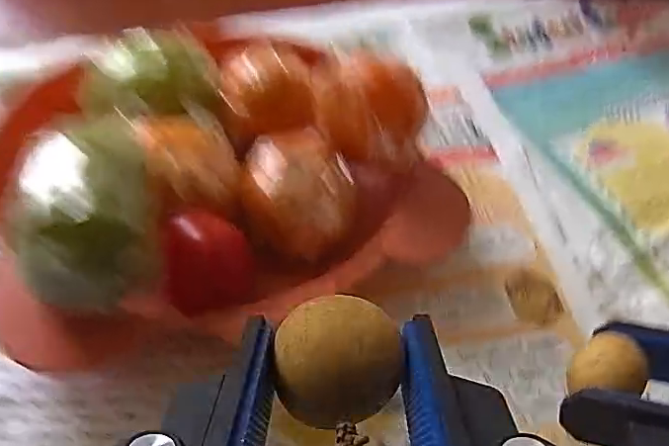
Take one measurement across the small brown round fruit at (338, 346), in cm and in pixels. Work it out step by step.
True size ≈ 2.5 cm
Edges: (338, 296), (338, 424)
Size in pixels = 424 - 296 = 128 px
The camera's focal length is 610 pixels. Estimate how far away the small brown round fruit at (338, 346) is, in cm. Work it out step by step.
Depth = focal length · true size / size in pixels = 610 · 2.5 / 128 = 11.9 cm
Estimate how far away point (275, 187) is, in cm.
18.8
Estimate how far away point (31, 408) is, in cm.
15.5
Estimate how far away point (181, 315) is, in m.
0.161
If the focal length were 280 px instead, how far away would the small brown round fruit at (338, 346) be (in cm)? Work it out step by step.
Depth = focal length · true size / size in pixels = 280 · 2.5 / 128 = 5.5 cm
